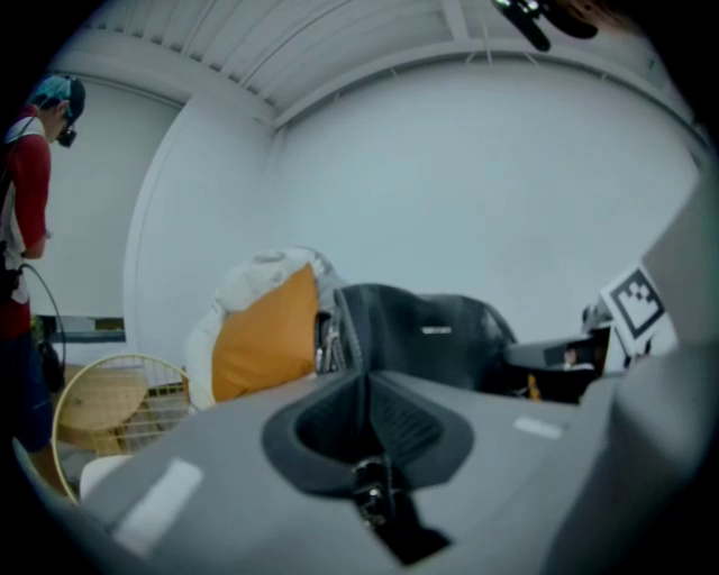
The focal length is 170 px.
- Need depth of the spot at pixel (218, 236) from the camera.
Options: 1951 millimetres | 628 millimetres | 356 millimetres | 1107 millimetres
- 1107 millimetres
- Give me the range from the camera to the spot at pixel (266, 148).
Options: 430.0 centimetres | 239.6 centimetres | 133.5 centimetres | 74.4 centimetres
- 133.5 centimetres
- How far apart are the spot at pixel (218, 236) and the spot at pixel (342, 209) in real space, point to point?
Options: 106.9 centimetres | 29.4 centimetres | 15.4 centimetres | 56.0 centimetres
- 106.9 centimetres
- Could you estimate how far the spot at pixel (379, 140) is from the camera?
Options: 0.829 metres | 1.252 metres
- 0.829 metres
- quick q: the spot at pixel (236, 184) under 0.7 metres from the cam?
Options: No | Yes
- No
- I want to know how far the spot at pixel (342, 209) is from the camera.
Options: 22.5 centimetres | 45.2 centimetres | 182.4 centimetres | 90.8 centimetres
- 90.8 centimetres
